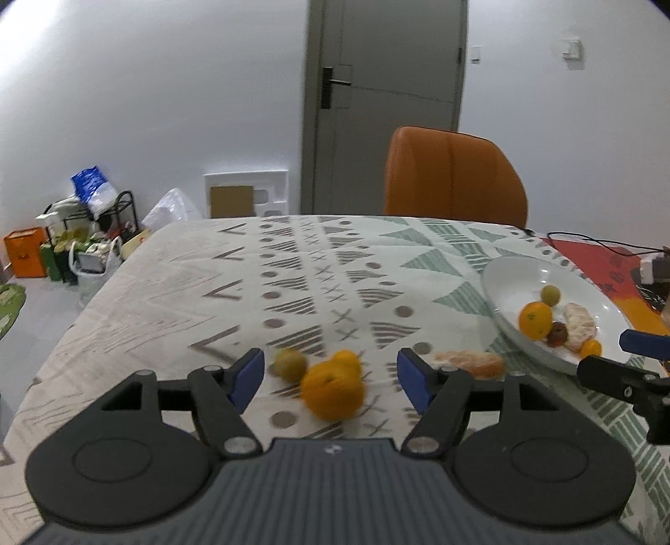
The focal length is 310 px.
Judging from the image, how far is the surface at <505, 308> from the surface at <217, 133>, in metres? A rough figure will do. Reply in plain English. About 1.6 m.
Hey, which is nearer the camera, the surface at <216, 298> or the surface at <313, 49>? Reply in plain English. The surface at <216, 298>, I think.
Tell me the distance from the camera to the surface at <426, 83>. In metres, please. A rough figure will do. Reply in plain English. About 1.4 m from the camera.
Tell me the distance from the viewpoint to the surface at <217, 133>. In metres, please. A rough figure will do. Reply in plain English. It's 1.4 m away.
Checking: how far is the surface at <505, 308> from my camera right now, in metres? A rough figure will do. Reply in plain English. Estimated at 0.3 m.
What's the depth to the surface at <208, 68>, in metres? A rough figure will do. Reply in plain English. About 1.2 m.
